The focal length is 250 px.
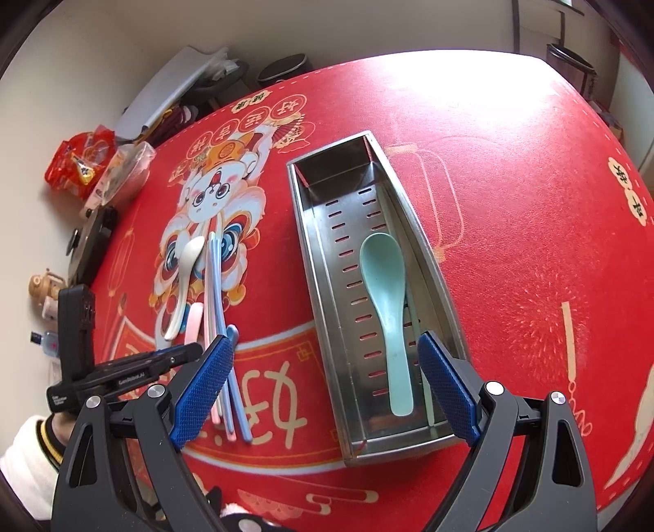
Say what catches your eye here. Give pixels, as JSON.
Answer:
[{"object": "tray", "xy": [323, 262]}]

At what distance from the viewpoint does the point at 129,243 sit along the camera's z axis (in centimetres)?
42.1

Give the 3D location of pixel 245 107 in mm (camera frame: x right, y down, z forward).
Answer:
(-168, -357, 447)

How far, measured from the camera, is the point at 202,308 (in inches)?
10.83

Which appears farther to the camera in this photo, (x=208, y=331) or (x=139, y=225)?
(x=139, y=225)

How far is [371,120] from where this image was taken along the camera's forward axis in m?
0.297

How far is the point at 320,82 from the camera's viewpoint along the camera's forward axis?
38.7 cm

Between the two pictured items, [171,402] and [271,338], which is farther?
[271,338]

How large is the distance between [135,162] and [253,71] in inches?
33.80

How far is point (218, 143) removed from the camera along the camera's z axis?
0.418 metres

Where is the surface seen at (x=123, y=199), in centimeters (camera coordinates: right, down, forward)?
(-49.3, -18.1, 46.4)

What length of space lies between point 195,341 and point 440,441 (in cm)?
26.7

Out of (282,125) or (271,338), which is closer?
(271,338)

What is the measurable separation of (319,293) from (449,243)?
0.407ft

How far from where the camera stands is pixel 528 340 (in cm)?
15.1

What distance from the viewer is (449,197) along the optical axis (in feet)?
0.723

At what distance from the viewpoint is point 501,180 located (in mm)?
205

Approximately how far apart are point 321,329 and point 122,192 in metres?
0.588
